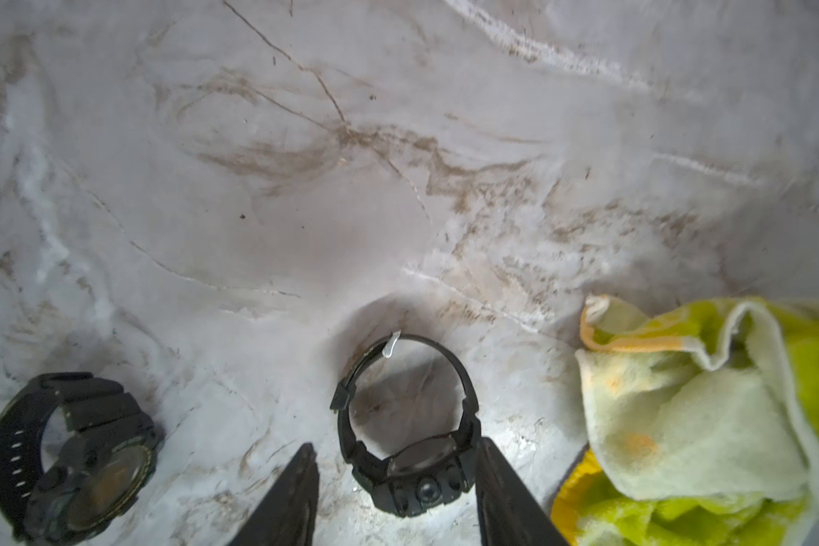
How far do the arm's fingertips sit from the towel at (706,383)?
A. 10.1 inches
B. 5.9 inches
B
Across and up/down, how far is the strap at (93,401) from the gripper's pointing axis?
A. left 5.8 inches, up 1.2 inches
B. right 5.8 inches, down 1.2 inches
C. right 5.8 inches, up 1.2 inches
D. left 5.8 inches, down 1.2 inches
D
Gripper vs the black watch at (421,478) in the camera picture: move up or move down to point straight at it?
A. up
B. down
B
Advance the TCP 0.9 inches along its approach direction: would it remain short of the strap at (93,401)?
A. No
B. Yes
B
